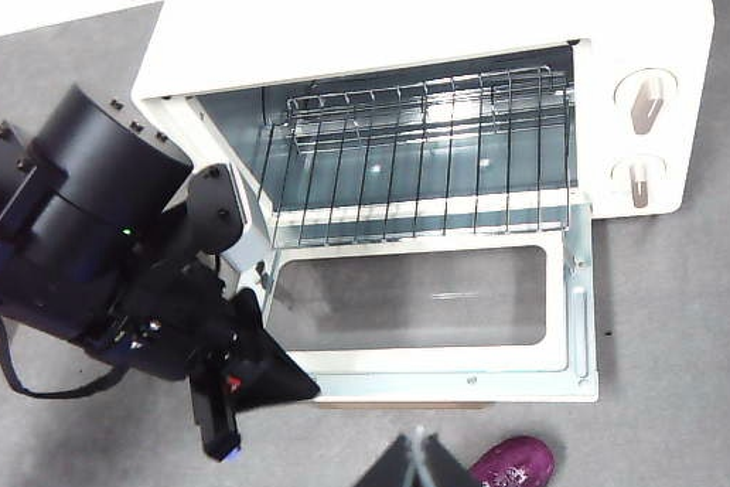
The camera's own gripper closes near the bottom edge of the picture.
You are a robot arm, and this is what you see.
How far must I push the gripper forward so the fingertips line up with the oven at pixel x=426, y=30 in inches?
12 inches
Based on the hand-eye camera, up or down to aim at the oven at pixel x=426, y=30?
up
